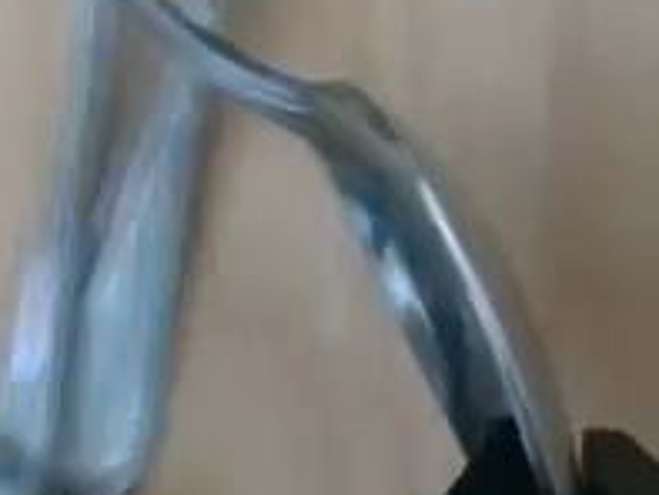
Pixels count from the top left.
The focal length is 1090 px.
- If I'm looking through this camera, how far away is the point at (296, 128)?
- 0.143 m.
- For this image, determine the depth of the point at (162, 406).
- 0.155 m.
- Need depth of the point at (48, 336) from the camera.
- 0.159 m.
- How far from the camera would you say the point at (45, 396) is?
- 0.159 m.
- Give me the depth of the point at (85, 35).
- 0.157 m.
- How far is it from the point at (48, 336) over to the point at (416, 403)?
- 0.055 m.
- Estimate depth: the point at (416, 403).
- 0.140 m.
